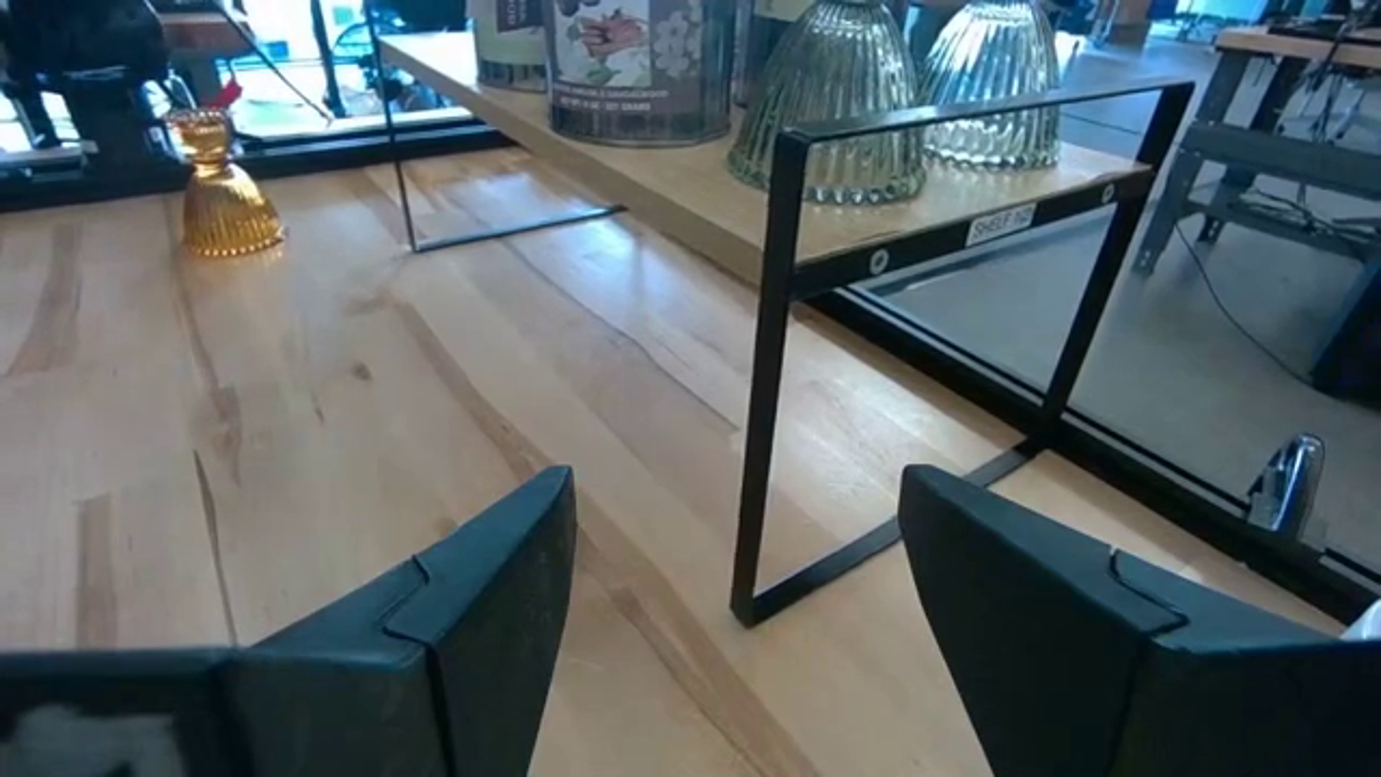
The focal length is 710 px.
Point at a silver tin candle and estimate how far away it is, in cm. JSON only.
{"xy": [639, 52], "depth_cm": 24.5}
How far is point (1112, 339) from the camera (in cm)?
209.7
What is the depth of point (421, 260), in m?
0.517
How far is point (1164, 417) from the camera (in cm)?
177.7
